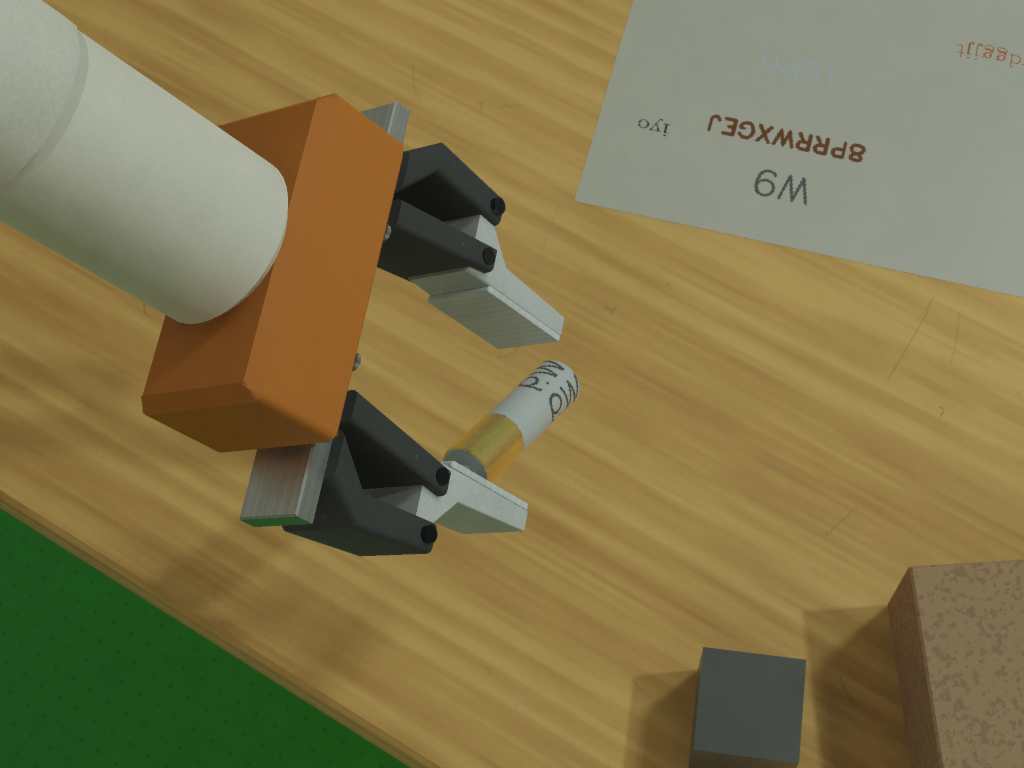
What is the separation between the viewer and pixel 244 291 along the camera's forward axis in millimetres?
370

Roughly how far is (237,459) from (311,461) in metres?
0.189

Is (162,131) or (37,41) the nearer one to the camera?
(37,41)

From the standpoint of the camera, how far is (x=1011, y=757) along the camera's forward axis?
477mm

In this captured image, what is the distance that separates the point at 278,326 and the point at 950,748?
23.8cm

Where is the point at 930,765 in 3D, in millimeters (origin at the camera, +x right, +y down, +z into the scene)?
(122, 111, 490)

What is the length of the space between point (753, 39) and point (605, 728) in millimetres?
265

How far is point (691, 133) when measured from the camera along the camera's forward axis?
2.012 ft

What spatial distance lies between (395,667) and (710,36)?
0.264m

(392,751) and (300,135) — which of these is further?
(392,751)

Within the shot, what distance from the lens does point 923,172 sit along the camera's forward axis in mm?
603

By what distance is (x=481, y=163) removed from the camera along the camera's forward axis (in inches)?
24.11

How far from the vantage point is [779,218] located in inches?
23.53

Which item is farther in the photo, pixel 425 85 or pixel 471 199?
pixel 425 85

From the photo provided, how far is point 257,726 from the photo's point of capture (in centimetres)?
135.9

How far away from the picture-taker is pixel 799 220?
59.7 cm

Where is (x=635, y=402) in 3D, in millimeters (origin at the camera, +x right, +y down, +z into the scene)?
(42, 6, 572)
